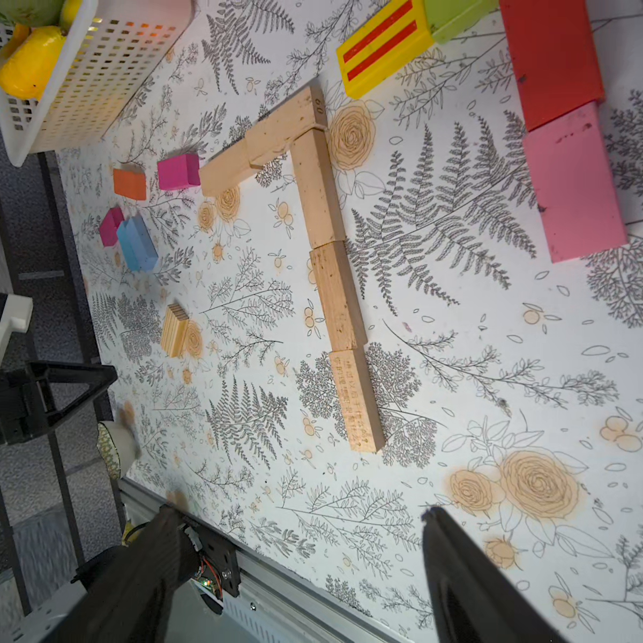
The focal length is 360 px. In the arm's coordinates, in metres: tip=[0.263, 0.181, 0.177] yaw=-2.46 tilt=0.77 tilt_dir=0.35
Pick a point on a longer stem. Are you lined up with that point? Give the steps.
Longer stem: at (336, 296)
Spot straight below the gripper: (491, 364)
Offset right in the image ≈ -0.104 m
Offset up in the image ≈ 0.029 m
Image right, in the arm's axes = (cos(yaw), sin(yaw)) = (cos(-2.46), sin(-2.46)) = (-0.777, -0.630)
Image up, in the arm's axes = (-sin(yaw), cos(yaw)) = (0.630, -0.777)
Move = offset right · image right + offset up · image up = -0.104 · (-0.777, -0.630) + 0.029 · (0.630, -0.777) = (0.099, 0.043) m
Target = tip + move = (0.263, 0.181) + (0.099, 0.043) = (0.362, 0.224) m
Length of the move = √(0.099² + 0.043²) = 0.108 m
Lined up (within 0.02 m)? 0.108 ≥ 0.02, so no
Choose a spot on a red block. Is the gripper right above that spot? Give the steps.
Red block: at (553, 60)
Spot straight below the gripper: (491, 364)
Offset right in the image ≈ 0.013 m
Offset up in the image ≈ 0.144 m
Image right, in the arm's axes = (cos(yaw), sin(yaw)) = (cos(-2.46), sin(-2.46)) = (-0.777, -0.630)
Image up, in the arm's axes = (-sin(yaw), cos(yaw)) = (0.630, -0.777)
Move = offset right · image right + offset up · image up = 0.013 · (-0.777, -0.630) + 0.144 · (0.630, -0.777) = (0.081, -0.120) m
Target = tip + move = (0.263, 0.181) + (0.081, -0.120) = (0.344, 0.061) m
Length of the move = √(0.081² + (-0.120)²) = 0.145 m
Lined up (within 0.02 m)? 0.145 ≥ 0.02, so no
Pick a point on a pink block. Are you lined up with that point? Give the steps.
Pink block: at (573, 188)
Spot straight below the gripper: (491, 364)
Offset right in the image ≈ 0.029 m
Offset up in the image ≈ 0.091 m
Image right, in the arm's axes = (cos(yaw), sin(yaw)) = (cos(-2.46), sin(-2.46)) = (-0.777, -0.630)
Image up, in the arm's axes = (-sin(yaw), cos(yaw)) = (0.630, -0.777)
Move = offset right · image right + offset up · image up = 0.029 · (-0.777, -0.630) + 0.091 · (0.630, -0.777) = (0.035, -0.089) m
Target = tip + move = (0.263, 0.181) + (0.035, -0.089) = (0.298, 0.092) m
Length of the move = √(0.035² + (-0.089)²) = 0.096 m
Lined up (within 0.02 m)? 0.096 ≥ 0.02, so no
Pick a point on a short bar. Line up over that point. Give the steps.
Short bar: at (267, 147)
Spot straight below the gripper: (491, 364)
Offset right in the image ≈ -0.174 m
Offset up in the image ≈ 0.133 m
Image right, in the arm's axes = (cos(yaw), sin(yaw)) = (cos(-2.46), sin(-2.46)) = (-0.777, -0.630)
Image up, in the arm's axes = (-sin(yaw), cos(yaw)) = (0.630, -0.777)
Move = offset right · image right + offset up · image up = -0.174 · (-0.777, -0.630) + 0.133 · (0.630, -0.777) = (0.219, 0.006) m
Target = tip + move = (0.263, 0.181) + (0.219, 0.006) = (0.482, 0.187) m
Length of the move = √(0.219² + 0.006²) = 0.219 m
Already lined up (within 0.02 m)? 0.219 ≥ 0.02, so no
